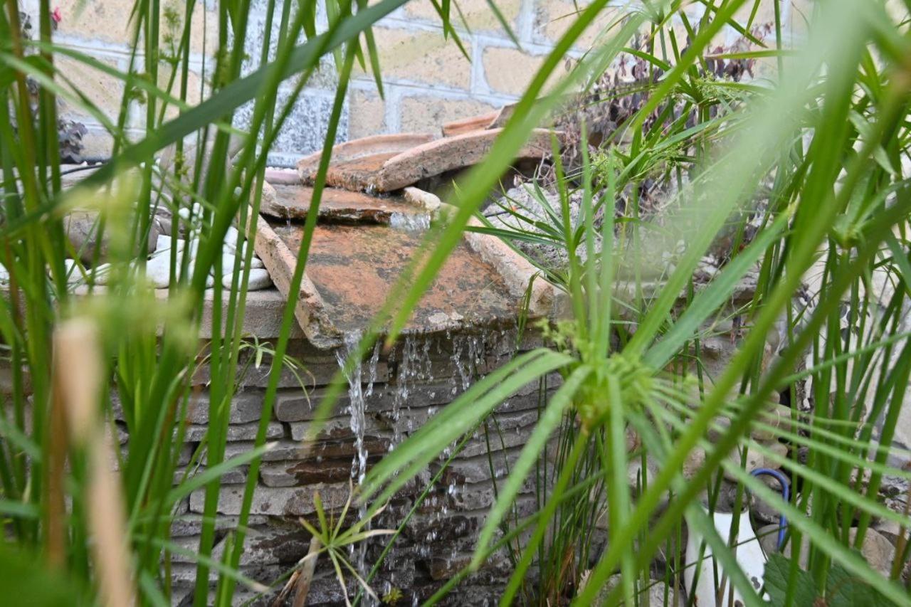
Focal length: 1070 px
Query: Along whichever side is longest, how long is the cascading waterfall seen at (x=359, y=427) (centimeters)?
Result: Approximately 35.0 centimeters.
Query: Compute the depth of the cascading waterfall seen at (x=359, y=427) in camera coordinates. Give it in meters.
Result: 1.408 meters or so.
